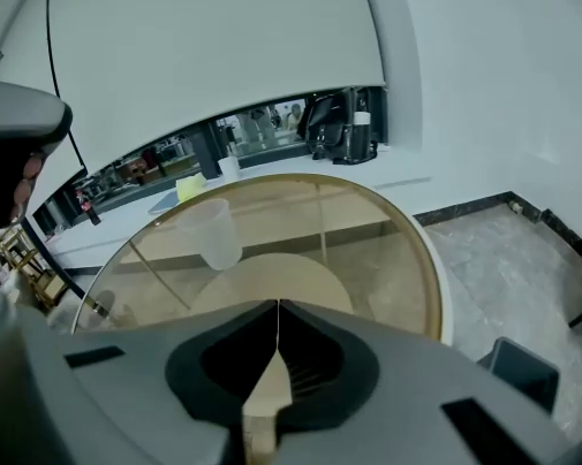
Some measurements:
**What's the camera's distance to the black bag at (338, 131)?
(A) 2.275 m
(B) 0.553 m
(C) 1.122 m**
B

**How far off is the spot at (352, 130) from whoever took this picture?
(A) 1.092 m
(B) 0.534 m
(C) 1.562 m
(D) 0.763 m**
B

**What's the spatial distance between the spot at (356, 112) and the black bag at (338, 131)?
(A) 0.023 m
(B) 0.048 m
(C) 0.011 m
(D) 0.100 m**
D

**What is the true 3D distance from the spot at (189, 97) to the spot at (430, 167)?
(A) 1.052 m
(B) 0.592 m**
A

